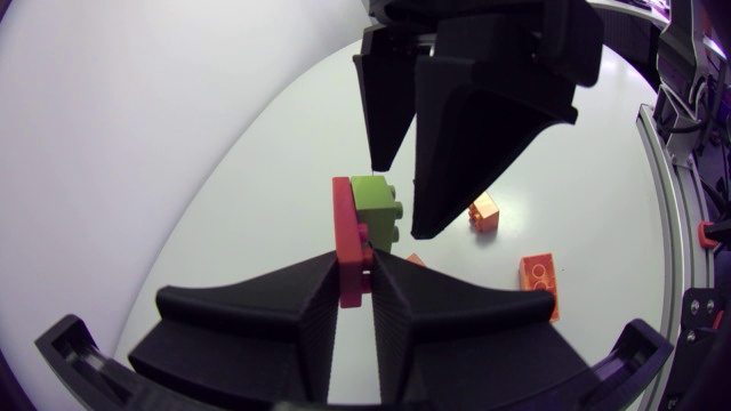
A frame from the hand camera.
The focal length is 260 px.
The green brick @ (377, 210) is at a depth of 15 cm.
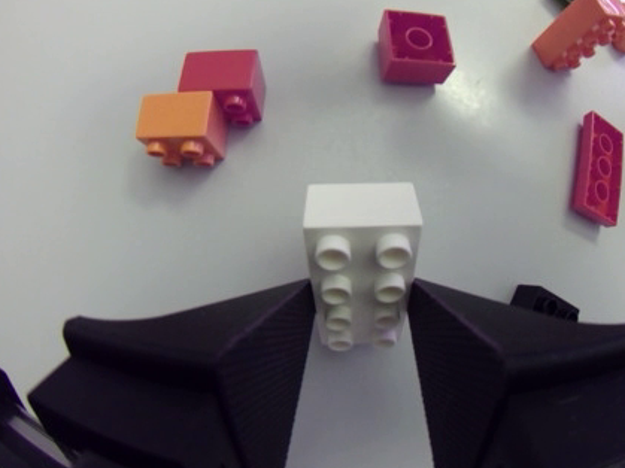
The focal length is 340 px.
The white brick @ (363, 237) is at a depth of 9 cm.
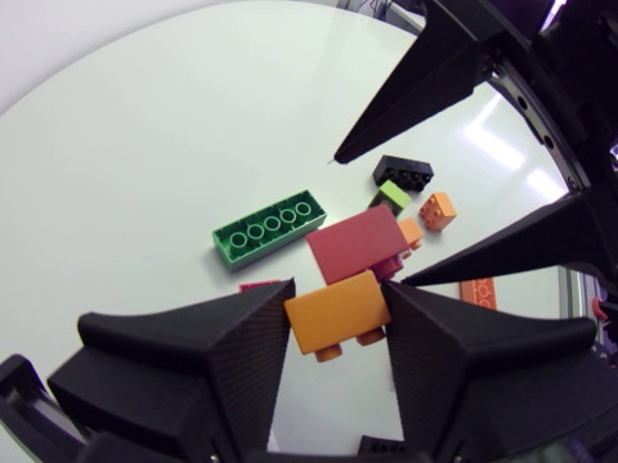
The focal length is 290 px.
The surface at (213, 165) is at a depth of 28 cm.
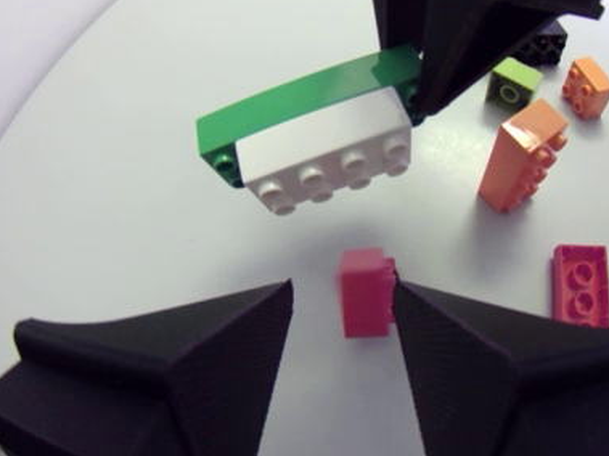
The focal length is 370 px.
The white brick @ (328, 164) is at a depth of 13 cm.
